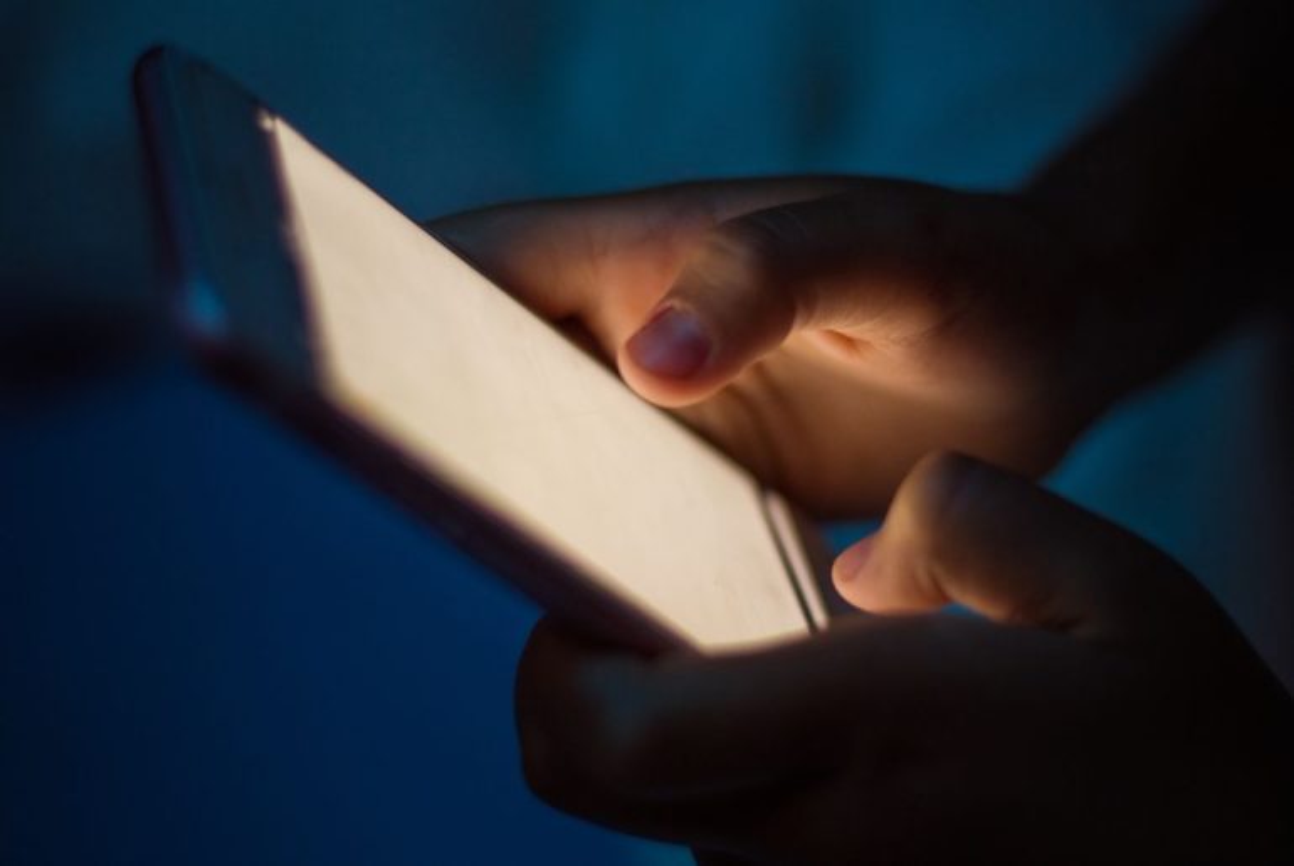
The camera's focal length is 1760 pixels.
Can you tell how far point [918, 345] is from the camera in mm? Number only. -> 337
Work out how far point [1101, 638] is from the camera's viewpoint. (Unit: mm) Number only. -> 250
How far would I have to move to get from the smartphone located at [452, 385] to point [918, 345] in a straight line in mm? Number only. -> 130
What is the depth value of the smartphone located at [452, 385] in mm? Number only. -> 233
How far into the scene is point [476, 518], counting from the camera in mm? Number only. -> 219
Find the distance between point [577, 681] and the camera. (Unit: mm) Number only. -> 247
